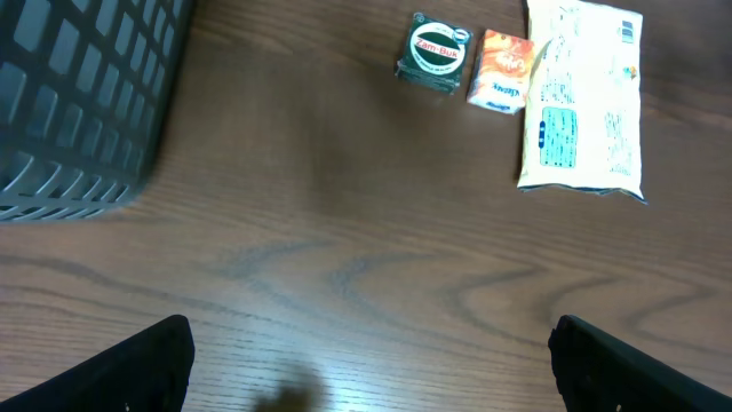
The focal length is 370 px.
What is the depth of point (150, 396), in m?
0.084
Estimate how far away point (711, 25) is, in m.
0.434
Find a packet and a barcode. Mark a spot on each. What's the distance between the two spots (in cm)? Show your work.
Packet: at (583, 101), depth ≈ 36.3 cm
Barcode: at (626, 32), depth ≈ 37.7 cm
Gap across the image ≈ 9.1 cm
Depth gap = 37.7 − 36.3 = 1.4 cm
Total distance = √(gap across the image² + depth gap²) = √(9.1² + 1.4²) = 9.2 cm
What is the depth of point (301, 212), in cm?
35.1
